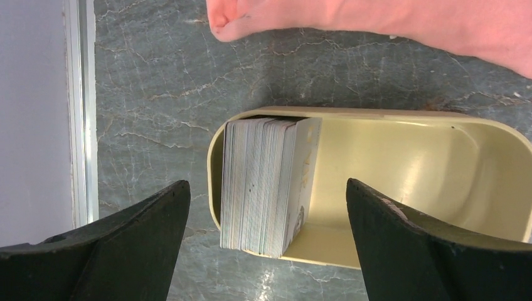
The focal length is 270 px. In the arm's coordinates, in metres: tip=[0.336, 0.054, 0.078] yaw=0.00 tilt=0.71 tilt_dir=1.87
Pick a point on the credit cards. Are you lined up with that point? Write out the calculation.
Credit cards: at (257, 182)
Spot straight below the gripper: (270, 180)
Error right in the image ≈ -0.007 m
Error up in the image ≈ -0.001 m
Image right, in the arm's axes = (cos(yaw), sin(yaw)) = (cos(0.00), sin(0.00)) = (1.000, 0.000)
Image up, in the arm's axes = (-sin(yaw), cos(yaw)) = (0.000, 1.000)
Move = error right * image right + error up * image up = -0.007 * (1.000, 0.000) + (-0.001) * (0.000, 1.000) = (-0.007, -0.001) m
Target = tip + move = (0.336, 0.054) + (-0.007, -0.001) = (0.329, 0.053) m
Length of the move = sqrt((-0.007)^2 + (-0.001)^2) = 0.007 m
Lined up (within 0.02 m)? 0.007 < 0.02, so yes
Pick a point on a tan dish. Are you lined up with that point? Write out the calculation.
Tan dish: at (439, 116)
Spot straight below the gripper: (270, 180)
Error right in the image ≈ 0.093 m
Error up in the image ≈ 0.036 m
Image right, in the arm's axes = (cos(yaw), sin(yaw)) = (cos(0.00), sin(0.00)) = (1.000, 0.000)
Image up, in the arm's axes = (-sin(yaw), cos(yaw)) = (0.000, 1.000)
Move = error right * image right + error up * image up = 0.093 * (1.000, 0.000) + 0.036 * (0.000, 1.000) = (0.093, 0.036) m
Target = tip + move = (0.336, 0.054) + (0.093, 0.036) = (0.429, 0.090) m
Length of the move = sqrt(0.093^2 + 0.036^2) = 0.100 m
Lined up (within 0.02 m)? 0.100 >= 0.02, so no
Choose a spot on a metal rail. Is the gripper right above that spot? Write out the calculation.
Metal rail: at (78, 113)
Spot straight below the gripper: (270, 180)
Error right in the image ≈ -0.214 m
Error up in the image ≈ 0.032 m
Image right, in the arm's axes = (cos(yaw), sin(yaw)) = (cos(0.00), sin(0.00)) = (1.000, 0.000)
Image up, in the arm's axes = (-sin(yaw), cos(yaw)) = (0.000, 1.000)
Move = error right * image right + error up * image up = -0.214 * (1.000, 0.000) + 0.032 * (0.000, 1.000) = (-0.214, 0.032) m
Target = tip + move = (0.336, 0.054) + (-0.214, 0.032) = (0.122, 0.086) m
Length of the move = sqrt((-0.214)^2 + 0.032^2) = 0.216 m
Lined up (within 0.02 m)? 0.216 >= 0.02, so no
